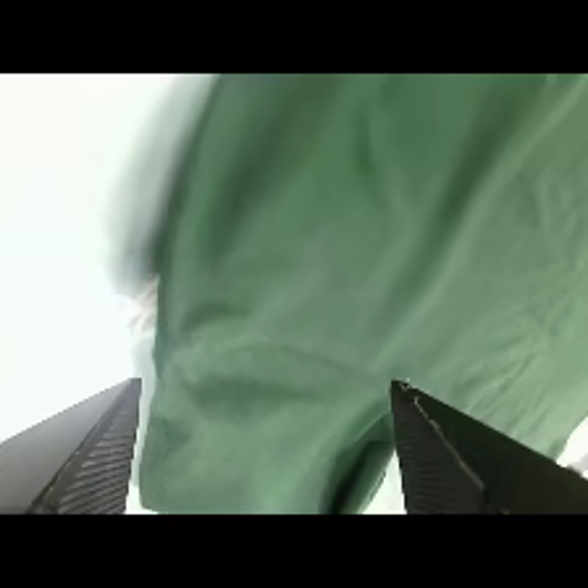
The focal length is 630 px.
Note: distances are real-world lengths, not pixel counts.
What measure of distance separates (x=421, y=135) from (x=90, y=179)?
13.0 cm

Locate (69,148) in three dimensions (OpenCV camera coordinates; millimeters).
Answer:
(-52, -40, 161)

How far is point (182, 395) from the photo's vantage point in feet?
0.810

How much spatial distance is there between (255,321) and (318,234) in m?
0.041

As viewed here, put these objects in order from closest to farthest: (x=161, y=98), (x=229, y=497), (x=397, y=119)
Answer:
(x=161, y=98) < (x=397, y=119) < (x=229, y=497)

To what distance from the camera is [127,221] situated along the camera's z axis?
18.4 cm

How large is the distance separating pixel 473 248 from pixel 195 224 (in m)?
0.166

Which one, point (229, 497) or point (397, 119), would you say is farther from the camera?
point (229, 497)

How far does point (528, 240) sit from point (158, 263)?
222mm

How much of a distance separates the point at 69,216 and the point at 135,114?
3.3cm

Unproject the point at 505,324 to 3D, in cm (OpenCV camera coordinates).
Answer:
(14.1, 1.2, 38.4)

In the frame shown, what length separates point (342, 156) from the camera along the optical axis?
221 millimetres

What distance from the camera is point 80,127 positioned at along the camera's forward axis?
0.521 feet

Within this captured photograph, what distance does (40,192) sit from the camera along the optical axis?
163mm

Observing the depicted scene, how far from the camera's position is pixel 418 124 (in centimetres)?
23.5

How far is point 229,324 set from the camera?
0.237 metres

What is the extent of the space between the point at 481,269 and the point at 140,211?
0.205 metres

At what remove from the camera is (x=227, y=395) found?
0.264 meters

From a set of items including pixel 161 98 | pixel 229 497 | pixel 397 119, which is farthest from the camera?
pixel 229 497

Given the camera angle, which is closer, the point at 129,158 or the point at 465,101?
the point at 129,158

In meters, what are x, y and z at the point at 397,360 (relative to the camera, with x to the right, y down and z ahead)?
(0.065, 0.030, 0.333)

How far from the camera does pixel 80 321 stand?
0.644ft

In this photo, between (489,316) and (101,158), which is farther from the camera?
(489,316)
